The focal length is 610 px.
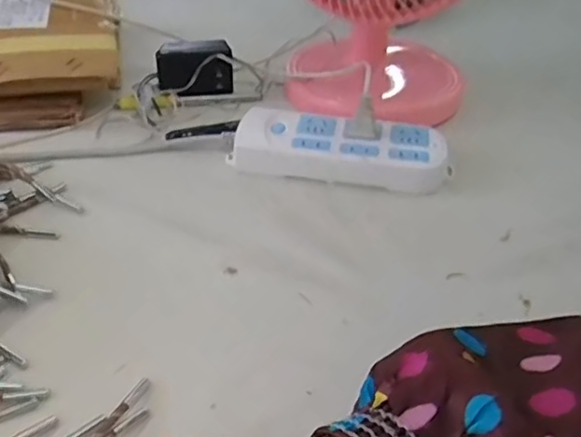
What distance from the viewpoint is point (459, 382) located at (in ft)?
0.788

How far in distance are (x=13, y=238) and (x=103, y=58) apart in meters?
0.224

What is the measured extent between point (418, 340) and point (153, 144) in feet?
1.198

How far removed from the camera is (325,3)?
1.852 ft

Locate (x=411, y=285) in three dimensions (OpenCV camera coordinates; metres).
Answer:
(0.087, 0.048, 0.435)

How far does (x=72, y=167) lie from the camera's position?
0.528 metres

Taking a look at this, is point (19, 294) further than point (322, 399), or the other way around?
point (19, 294)

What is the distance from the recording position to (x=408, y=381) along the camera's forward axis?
251 mm

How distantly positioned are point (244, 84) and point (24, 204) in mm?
286

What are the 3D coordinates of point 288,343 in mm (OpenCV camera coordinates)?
(-1, 80, 392)

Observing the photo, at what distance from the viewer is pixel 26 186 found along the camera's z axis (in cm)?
49.3

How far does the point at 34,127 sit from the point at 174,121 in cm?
13.2

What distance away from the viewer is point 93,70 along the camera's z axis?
582 millimetres

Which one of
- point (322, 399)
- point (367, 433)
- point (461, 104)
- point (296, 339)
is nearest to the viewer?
point (367, 433)

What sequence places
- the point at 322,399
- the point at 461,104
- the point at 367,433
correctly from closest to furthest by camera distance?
the point at 367,433 → the point at 322,399 → the point at 461,104

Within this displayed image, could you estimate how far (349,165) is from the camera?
1.692ft

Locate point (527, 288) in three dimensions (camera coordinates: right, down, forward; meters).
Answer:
(0.168, 0.049, 0.434)

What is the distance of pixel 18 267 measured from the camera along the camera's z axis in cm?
43.4

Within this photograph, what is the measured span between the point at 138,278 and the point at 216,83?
0.877ft

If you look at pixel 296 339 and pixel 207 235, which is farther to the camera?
pixel 207 235

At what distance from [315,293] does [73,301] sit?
0.167 m

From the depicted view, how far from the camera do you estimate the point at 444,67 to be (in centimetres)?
67.5
